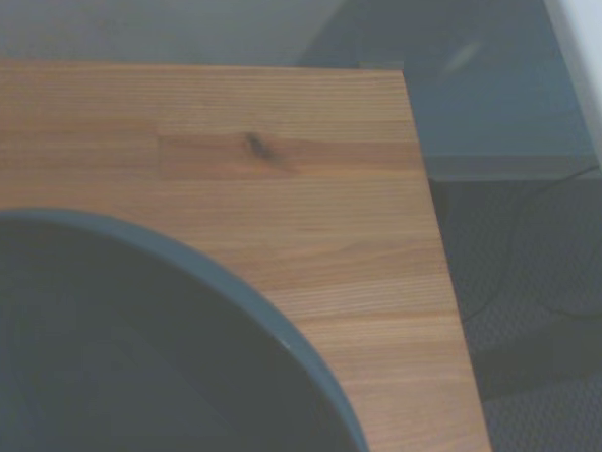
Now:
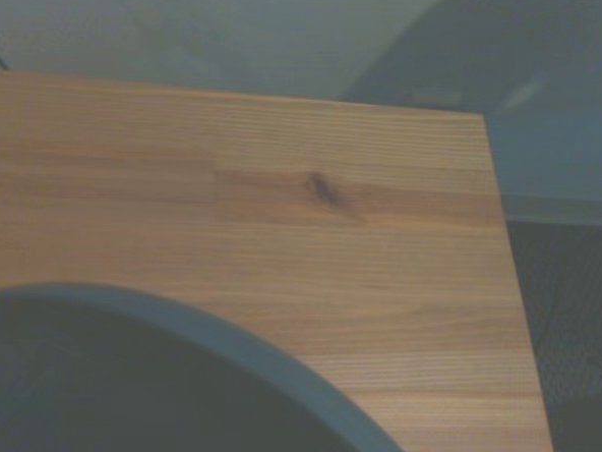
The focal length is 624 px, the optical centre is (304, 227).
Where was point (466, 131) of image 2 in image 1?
[386, 87]
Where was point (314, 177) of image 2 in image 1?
[249, 136]
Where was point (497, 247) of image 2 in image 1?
[417, 189]
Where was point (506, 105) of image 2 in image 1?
[448, 66]
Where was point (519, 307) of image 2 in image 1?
[437, 239]
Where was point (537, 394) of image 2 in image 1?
[454, 311]
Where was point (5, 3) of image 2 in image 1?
out of view
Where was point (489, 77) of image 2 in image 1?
[428, 40]
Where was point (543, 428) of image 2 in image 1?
[460, 340]
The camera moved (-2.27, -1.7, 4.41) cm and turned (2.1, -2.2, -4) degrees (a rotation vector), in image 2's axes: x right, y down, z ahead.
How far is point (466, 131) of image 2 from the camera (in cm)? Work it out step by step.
In image 1: (386, 87)
Lens distortion: small
Corrected for the turn = (386, 87) rotated by (-2.1, 2.2, 4) degrees = (419, 117)
Disparity in x = 419 - 466 = -47 px
Pixels from centre = 419 - 304 = 115 px
Depth = (focal length * move right - pixels from centre * move ahead) / disparity = (624 * (-2.27) - 115 * 4.41) / (-47) = (-1416.48 - 507.15) / (-47) = -1923.63 / (-47) = 40.9 cm
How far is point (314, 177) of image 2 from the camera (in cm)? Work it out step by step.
In image 1: (249, 136)
Lens distortion: small
Corrected for the turn = (249, 136) rotated by (-2.1, 2.2, 4) degrees = (279, 157)
Disparity in x = 279 - 314 = -35 px
Pixels from centre = 279 - 304 = -25 px
Depth = (focal length * move right - pixels from centre * move ahead) / disparity = (624 * (-2.27) - (-25) * 4.41) / (-35) = (-1416.48 - (-110.25)) / (-35) = -1306.23 / (-35) = 37.3 cm
